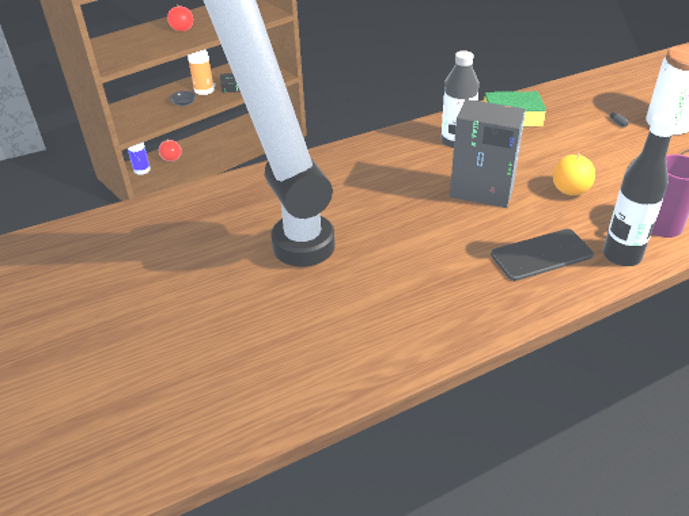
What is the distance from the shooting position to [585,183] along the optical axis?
1.13 metres

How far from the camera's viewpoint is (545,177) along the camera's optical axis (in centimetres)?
120.7

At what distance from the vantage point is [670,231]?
3.507 feet

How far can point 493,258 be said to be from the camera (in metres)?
1.05

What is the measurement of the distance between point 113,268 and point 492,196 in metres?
0.59

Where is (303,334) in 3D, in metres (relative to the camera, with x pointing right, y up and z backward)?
(-0.053, -0.102, -0.948)

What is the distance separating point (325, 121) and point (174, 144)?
0.56 meters

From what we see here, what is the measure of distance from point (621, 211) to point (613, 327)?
0.94 meters

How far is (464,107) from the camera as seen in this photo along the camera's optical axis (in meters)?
1.09

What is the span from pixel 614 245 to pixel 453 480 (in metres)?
0.72

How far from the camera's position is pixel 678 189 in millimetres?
1018

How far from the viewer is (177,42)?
2143 millimetres

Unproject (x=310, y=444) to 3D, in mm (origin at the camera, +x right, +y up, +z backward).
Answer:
(-39, -217, -829)

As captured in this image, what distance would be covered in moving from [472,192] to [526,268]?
18.4 centimetres

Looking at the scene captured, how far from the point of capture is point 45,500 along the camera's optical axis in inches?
30.75

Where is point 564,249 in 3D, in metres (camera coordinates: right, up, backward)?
(0.333, 0.014, -1.051)

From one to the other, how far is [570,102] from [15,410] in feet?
3.62

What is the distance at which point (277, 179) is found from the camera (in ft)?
3.21
